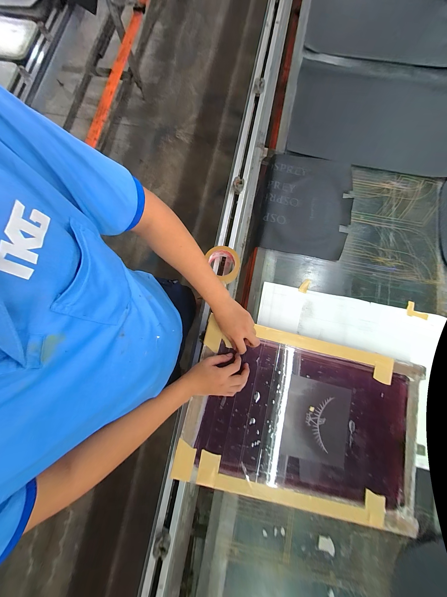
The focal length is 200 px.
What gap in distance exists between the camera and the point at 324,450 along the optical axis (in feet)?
1.62

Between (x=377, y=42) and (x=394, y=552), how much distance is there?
176.1cm

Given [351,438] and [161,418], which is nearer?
[161,418]

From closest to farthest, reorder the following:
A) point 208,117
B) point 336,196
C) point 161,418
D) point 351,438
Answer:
point 161,418
point 351,438
point 336,196
point 208,117

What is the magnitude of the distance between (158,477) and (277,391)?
3.693 feet

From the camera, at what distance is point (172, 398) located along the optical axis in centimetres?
43.2

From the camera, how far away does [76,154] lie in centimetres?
22.5

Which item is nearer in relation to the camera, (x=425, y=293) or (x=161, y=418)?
(x=161, y=418)

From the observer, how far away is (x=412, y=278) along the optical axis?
624 mm

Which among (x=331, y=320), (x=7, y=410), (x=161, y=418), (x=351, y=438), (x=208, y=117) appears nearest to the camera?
(x=7, y=410)

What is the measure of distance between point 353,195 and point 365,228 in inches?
4.78

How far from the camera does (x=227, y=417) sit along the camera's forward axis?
50.2 centimetres

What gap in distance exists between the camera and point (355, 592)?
47.6cm

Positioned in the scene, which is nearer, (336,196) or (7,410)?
(7,410)

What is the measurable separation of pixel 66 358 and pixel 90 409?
2.93 inches

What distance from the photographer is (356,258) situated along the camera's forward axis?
644mm

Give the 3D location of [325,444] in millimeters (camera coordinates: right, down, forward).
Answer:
(247, 355, 495)

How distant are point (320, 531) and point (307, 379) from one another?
1.216 feet

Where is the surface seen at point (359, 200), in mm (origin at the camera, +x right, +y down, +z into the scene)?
(450, -326, 675)

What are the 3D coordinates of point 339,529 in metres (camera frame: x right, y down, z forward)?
(0.289, 0.574, 0.508)

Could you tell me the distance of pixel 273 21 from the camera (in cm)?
84.3

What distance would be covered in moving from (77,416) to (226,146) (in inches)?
76.37

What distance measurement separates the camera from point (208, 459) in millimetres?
484
